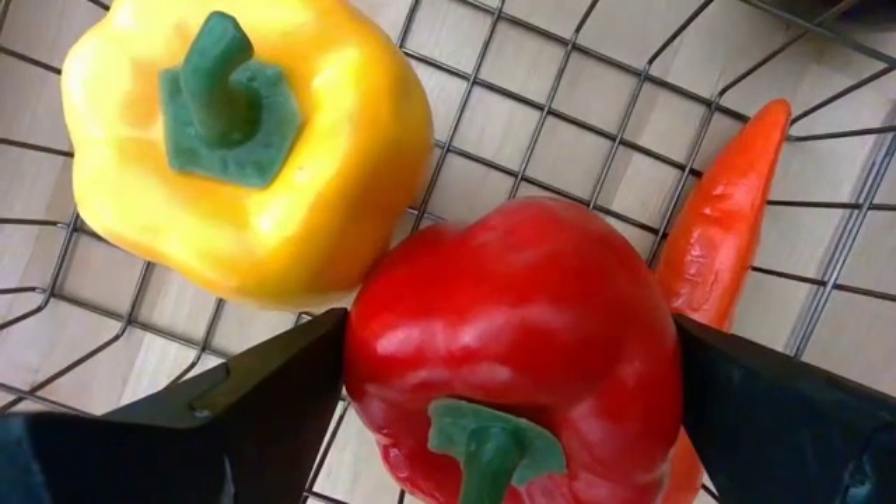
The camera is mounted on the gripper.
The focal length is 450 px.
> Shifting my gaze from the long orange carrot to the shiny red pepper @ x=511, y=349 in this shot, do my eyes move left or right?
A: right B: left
B
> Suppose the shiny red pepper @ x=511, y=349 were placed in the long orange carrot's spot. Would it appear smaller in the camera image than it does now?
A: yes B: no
A
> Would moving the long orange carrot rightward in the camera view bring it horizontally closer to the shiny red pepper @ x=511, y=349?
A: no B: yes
A
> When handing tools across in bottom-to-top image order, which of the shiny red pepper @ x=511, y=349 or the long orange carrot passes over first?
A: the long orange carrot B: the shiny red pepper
B
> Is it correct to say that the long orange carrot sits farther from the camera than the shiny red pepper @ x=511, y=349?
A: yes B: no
A
